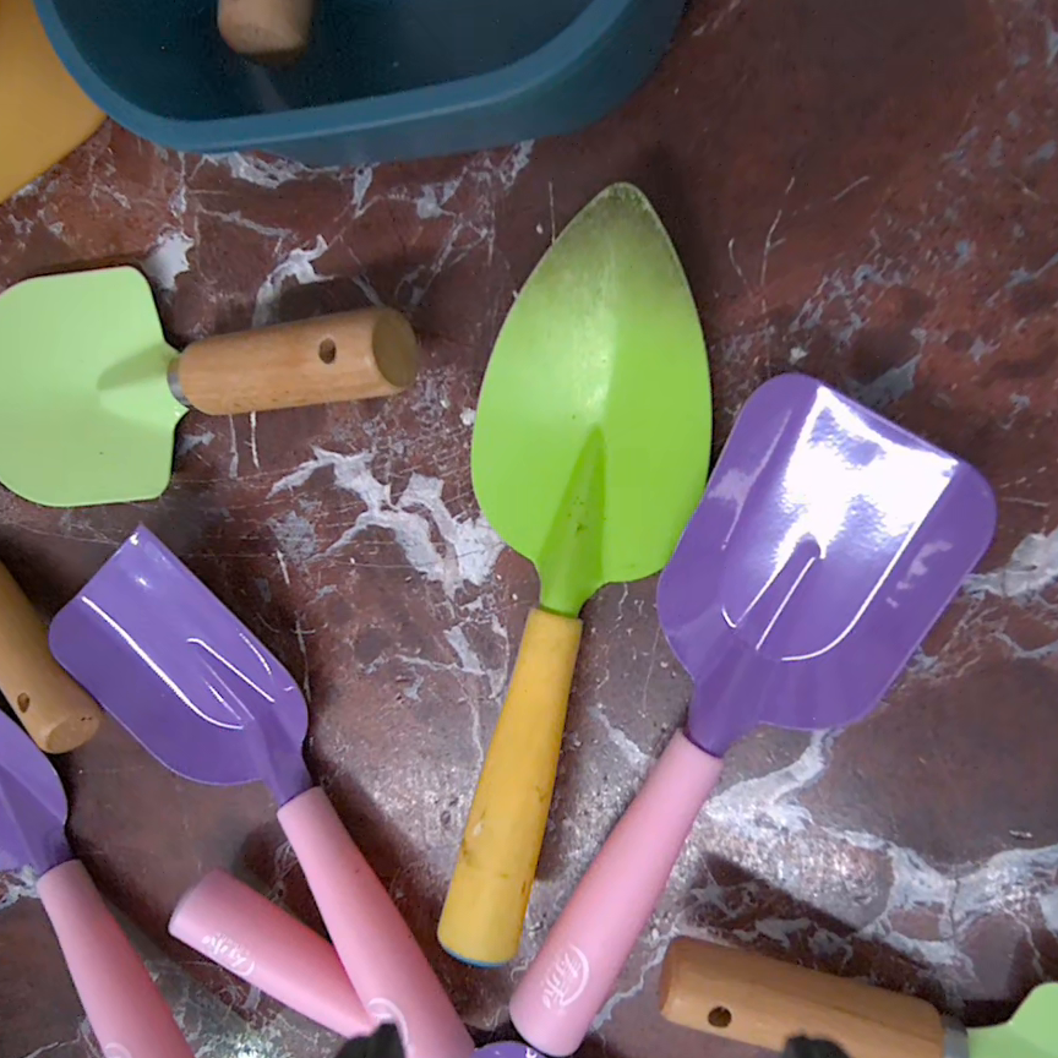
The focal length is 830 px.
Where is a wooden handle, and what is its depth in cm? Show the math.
Location: (737, 996)
Endpoints: (662, 976), (942, 1049)
Size in pixels = √((942 − 662)² + (1049 − 976)²) = 289 px
True size ≈ 8.3 cm
Distance from the camera = focal length × true size / size in pixels = 830 × 8.3 / 289 = 23.8 cm
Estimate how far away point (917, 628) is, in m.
0.214
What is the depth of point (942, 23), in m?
0.207
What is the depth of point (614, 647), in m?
0.261
